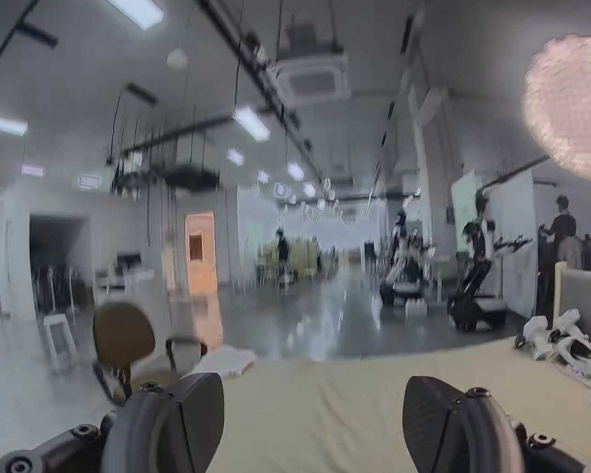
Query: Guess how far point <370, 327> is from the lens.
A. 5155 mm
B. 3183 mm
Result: B.
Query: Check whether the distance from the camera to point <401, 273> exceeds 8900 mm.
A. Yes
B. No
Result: B.
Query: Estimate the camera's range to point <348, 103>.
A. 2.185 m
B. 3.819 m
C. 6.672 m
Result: C.
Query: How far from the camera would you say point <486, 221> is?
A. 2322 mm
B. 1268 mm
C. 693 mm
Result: A.
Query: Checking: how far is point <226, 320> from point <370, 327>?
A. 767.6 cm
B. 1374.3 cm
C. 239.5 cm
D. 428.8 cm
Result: C.
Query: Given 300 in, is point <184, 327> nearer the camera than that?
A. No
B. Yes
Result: B.
